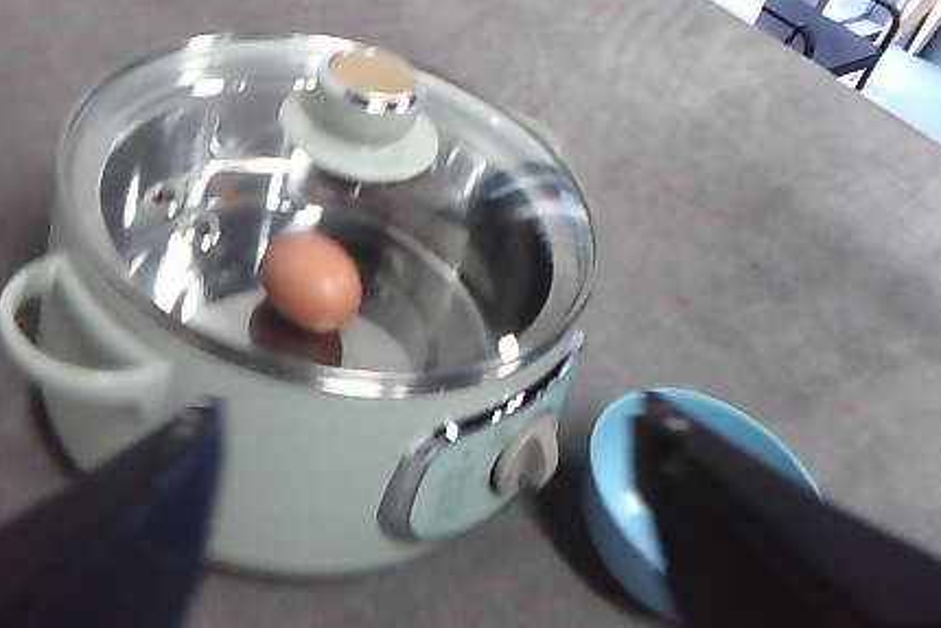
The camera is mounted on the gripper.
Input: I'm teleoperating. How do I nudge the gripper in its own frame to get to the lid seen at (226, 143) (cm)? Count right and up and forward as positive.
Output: (-10.0, -6.0, 35.5)
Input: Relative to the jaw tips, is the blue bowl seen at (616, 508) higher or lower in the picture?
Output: Lower.
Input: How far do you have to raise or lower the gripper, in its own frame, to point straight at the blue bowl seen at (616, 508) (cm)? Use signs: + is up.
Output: -22.8
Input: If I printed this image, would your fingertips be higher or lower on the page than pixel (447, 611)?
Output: Higher.
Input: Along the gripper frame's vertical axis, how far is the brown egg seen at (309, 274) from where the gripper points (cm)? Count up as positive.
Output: -12.0
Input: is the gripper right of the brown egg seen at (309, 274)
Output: Yes.
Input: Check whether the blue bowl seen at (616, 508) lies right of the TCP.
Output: Yes.
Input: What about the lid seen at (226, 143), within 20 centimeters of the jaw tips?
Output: No.
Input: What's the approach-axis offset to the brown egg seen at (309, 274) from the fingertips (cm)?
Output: 33.1
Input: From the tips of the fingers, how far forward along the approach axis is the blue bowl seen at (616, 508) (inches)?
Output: 11.6
